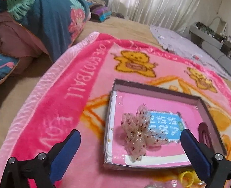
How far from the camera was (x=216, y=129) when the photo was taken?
0.828ft

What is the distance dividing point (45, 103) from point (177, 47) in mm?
934

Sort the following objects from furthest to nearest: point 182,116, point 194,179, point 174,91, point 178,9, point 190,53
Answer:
point 178,9, point 190,53, point 174,91, point 182,116, point 194,179

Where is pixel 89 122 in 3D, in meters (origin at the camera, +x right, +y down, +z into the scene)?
(-0.059, 0.062, 0.262)

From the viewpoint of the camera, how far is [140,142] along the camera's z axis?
21.1cm

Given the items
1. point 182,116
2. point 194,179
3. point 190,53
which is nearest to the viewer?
point 194,179

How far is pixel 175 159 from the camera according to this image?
0.706 ft

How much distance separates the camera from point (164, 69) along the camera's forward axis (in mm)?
509

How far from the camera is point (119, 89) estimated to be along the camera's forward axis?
13.76 inches

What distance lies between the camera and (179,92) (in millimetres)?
348

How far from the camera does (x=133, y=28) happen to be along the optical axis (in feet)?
3.45

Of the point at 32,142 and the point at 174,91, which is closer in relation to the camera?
the point at 32,142

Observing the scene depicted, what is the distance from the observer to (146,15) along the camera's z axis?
2164mm

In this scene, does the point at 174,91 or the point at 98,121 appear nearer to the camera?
the point at 98,121

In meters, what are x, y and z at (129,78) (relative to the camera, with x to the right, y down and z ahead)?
(0.046, -0.053, 0.408)

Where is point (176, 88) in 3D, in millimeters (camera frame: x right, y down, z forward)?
(229, -24, 423)

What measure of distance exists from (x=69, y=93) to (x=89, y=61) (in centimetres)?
17.2

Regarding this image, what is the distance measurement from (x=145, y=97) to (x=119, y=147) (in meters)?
0.18

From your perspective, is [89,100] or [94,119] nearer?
[94,119]

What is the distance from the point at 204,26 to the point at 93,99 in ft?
10.38

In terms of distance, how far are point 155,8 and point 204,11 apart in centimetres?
127.4

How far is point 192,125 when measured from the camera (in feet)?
0.96

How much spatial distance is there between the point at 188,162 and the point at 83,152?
22.3cm
